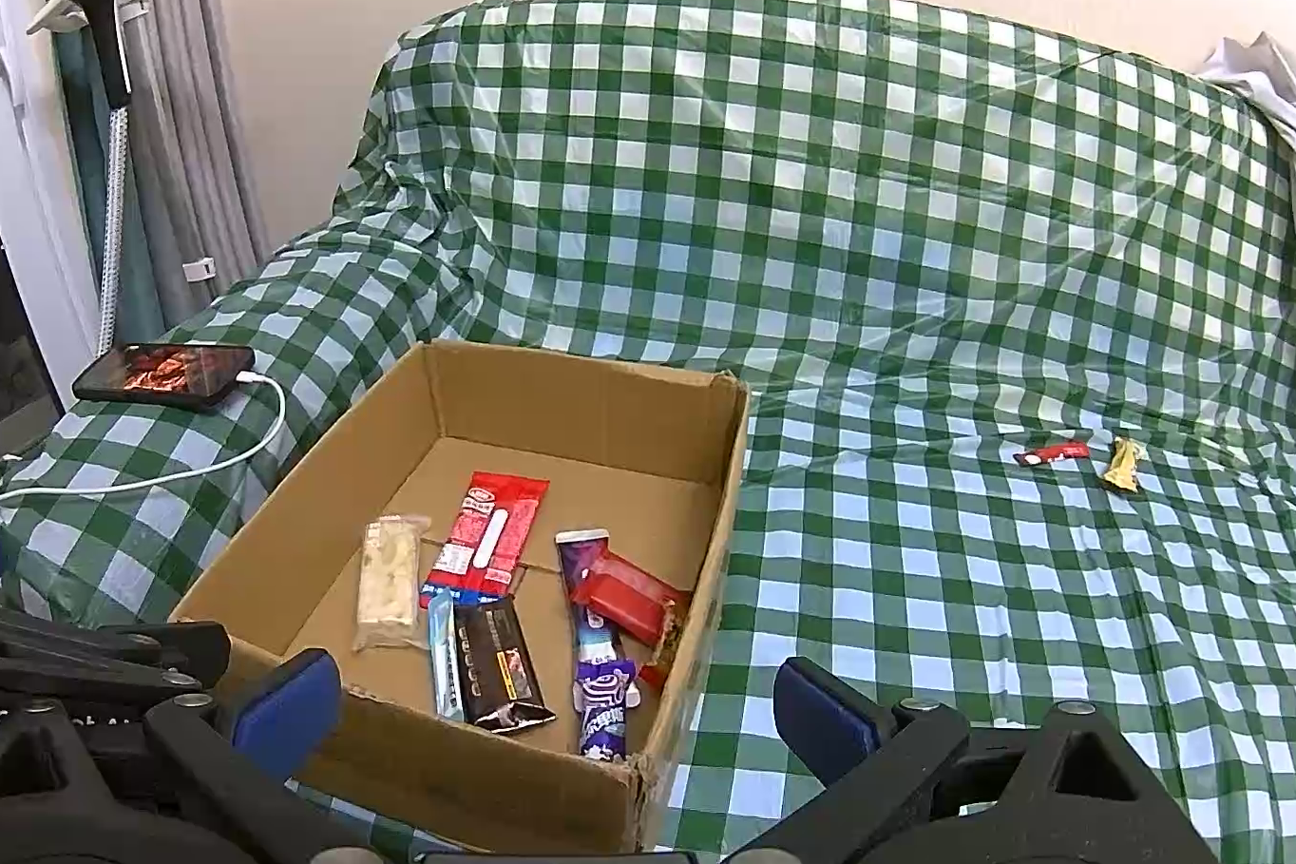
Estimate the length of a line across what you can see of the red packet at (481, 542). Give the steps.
Actual span ≈ 5.6 cm
Edges: (451, 531), (519, 556)
Span in the image = √((519 − 451)² + (556 − 531)²) = 72 px
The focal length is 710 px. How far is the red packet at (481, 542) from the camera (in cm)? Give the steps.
Distance from the camera = focal length × actual span / span in the image = 710 × 5.6 / 72 = 55.2 cm
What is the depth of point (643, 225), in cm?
75.9
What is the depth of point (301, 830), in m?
0.061
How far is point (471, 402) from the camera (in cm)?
61.0
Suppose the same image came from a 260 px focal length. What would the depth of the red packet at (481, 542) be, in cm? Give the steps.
Distance from the camera = focal length × actual span / span in the image = 260 × 5.6 / 72 = 20.2 cm
